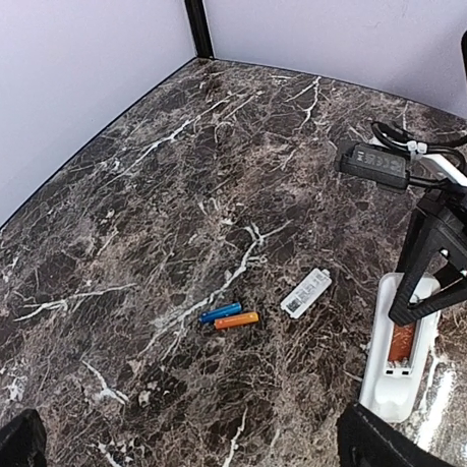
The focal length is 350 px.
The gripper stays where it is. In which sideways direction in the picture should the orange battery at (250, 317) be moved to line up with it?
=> left
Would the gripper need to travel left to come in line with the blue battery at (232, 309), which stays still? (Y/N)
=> N
